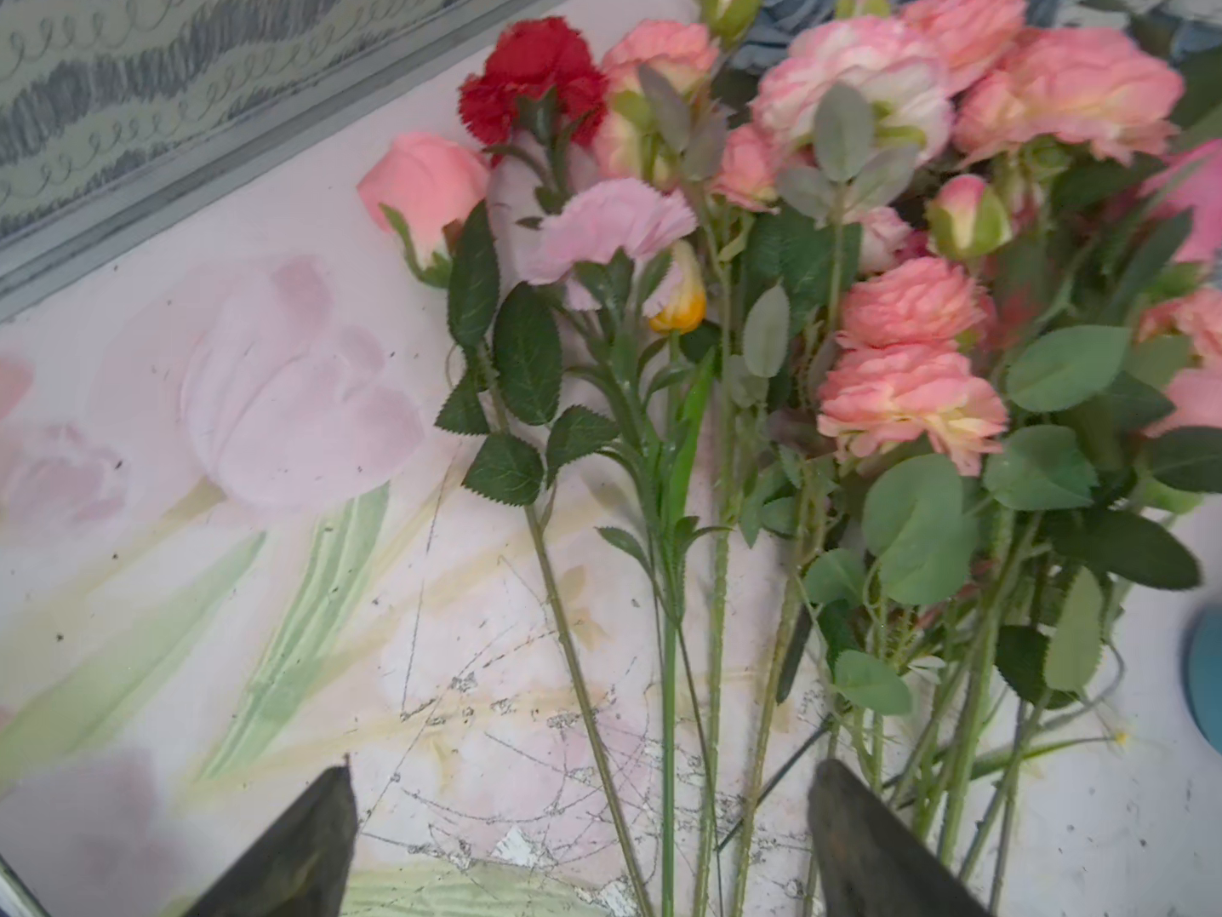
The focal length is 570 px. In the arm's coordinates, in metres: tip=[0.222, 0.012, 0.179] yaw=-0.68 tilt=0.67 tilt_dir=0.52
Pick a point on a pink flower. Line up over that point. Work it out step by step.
Pink flower: at (1080, 87)
Going straight down, the gripper lands at: (478, 650)
Offset right in the picture ≈ 0.208 m
Offset up in the picture ≈ 0.202 m
Picture right, in the arm's axes = (cos(yaw), sin(yaw)) = (cos(-0.68), sin(-0.68)) = (0.778, -0.629)
Picture up, in the arm's axes = (-sin(yaw), cos(yaw)) = (0.629, 0.778)
Move = offset right · picture right + offset up · picture up = 0.208 · (0.778, -0.629) + 0.202 · (0.629, 0.778) = (0.289, 0.026) m
Goal = tip + move = (0.222, 0.012) + (0.289, 0.026) = (0.511, 0.038) m
Length of the move = √(0.289² + 0.026²) = 0.290 m
Lined up already (within 0.02 m)? 0.290 ≥ 0.02, so no
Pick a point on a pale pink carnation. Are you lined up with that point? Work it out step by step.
Pale pink carnation: at (904, 392)
Going straight down, the gripper lands at: (478, 650)
Offset right in the picture ≈ 0.154 m
Offset up in the picture ≈ 0.097 m
Picture right, in the arm's axes = (cos(yaw), sin(yaw)) = (cos(-0.68), sin(-0.68)) = (0.778, -0.629)
Picture up, in the arm's axes = (-sin(yaw), cos(yaw)) = (0.629, 0.778)
Move = offset right · picture right + offset up · picture up = 0.154 · (0.778, -0.629) + 0.097 · (0.629, 0.778) = (0.181, -0.021) m
Goal = tip + move = (0.222, 0.012) + (0.181, -0.021) = (0.403, -0.009) m
Length of the move = √(0.181² + (-0.021)²) = 0.182 m
Lined up (within 0.02 m)? 0.182 ≥ 0.02, so no
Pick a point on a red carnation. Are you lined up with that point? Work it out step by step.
Red carnation: at (540, 58)
Going straight down, the gripper lands at: (478, 650)
Offset right in the picture ≈ 0.016 m
Offset up in the picture ≈ 0.238 m
Picture right, in the arm's axes = (cos(yaw), sin(yaw)) = (cos(-0.68), sin(-0.68)) = (0.778, -0.629)
Picture up, in the arm's axes = (-sin(yaw), cos(yaw)) = (0.629, 0.778)
Move = offset right · picture right + offset up · picture up = 0.016 · (0.778, -0.629) + 0.238 · (0.629, 0.778) = (0.162, 0.175) m
Goal = tip + move = (0.222, 0.012) + (0.162, 0.175) = (0.384, 0.187) m
Length of the move = √(0.162² + 0.175²) = 0.238 m
Lined up (within 0.02 m)? 0.238 ≥ 0.02, so no
